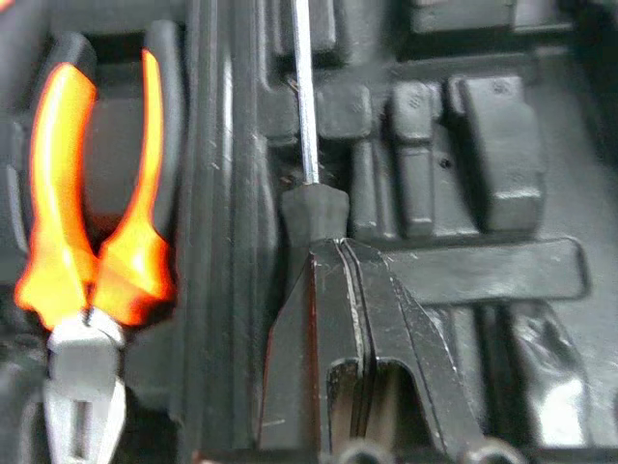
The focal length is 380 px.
At what distance from the camera does point <386, 211> appear?
10.9 centimeters, roughly.

Estimate the distance from the camera to point <104, 420>.
Estimated at 9.5 centimeters.

How far is point <71, 163> from where the picture was taken?
It's roughly 12.1 centimeters from the lens.

Camera-to-point <530, 304> range?
Roughly 9.9 centimeters from the viewpoint.

the depth at point <549, 280>?
10.2 centimeters.

Tell me the distance from the viewpoint to point <509, 297>.
Close to 10.1 centimeters.

